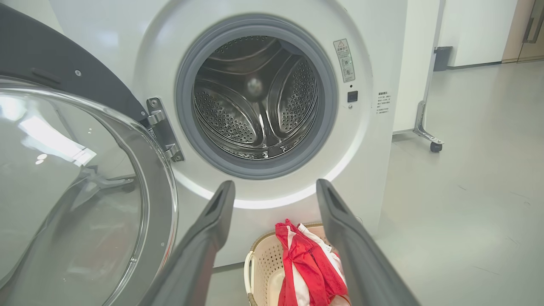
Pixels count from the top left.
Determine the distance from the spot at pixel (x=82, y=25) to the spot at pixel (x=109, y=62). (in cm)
Somewhere around 6.1 centimetres.
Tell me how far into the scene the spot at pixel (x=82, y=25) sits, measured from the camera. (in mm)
It's about 308 millimetres away.
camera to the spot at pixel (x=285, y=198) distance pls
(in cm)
Somewhere near 52.9 centimetres.
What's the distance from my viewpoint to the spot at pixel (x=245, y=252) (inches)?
It's 22.7 inches away.
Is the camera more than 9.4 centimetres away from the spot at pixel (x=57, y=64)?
Yes.
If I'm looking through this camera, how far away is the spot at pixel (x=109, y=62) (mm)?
About 341 millimetres from the camera.
